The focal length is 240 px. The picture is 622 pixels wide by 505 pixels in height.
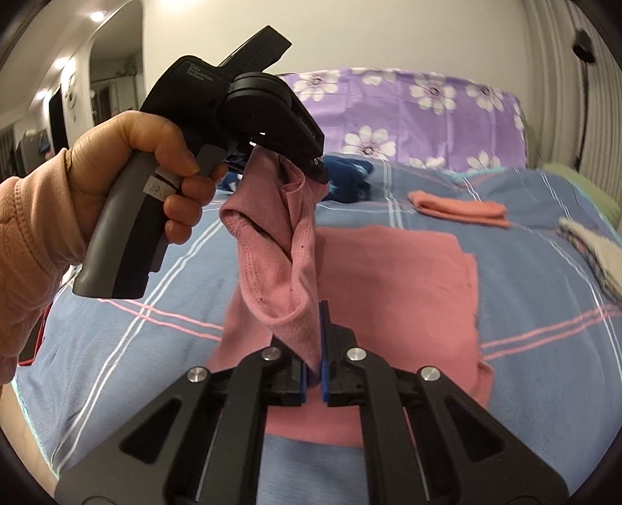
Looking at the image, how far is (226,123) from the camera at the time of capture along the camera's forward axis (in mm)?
114

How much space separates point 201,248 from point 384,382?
33.8 centimetres

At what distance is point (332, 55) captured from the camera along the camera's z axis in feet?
3.218

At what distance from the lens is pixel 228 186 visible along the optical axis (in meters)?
0.559

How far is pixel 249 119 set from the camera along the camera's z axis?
115mm

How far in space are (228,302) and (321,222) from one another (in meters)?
0.195

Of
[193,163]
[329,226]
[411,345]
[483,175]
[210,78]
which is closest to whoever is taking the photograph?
[210,78]

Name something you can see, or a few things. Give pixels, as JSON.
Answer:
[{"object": "pink garment", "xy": [272, 249]}, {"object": "bed", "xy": [117, 350]}]

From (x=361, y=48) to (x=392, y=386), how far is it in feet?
4.664

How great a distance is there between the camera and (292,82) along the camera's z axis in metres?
1.052

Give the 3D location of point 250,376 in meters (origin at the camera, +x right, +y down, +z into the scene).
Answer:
(-0.020, 0.042, 0.067)

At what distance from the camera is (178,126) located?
0.098 metres

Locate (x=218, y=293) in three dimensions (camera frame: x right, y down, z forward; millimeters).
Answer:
(-106, 54, 255)

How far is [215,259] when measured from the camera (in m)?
0.314

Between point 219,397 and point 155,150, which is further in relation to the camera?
point 155,150

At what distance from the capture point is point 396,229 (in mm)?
335

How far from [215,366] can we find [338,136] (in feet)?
3.443

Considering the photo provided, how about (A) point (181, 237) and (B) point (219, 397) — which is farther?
(A) point (181, 237)
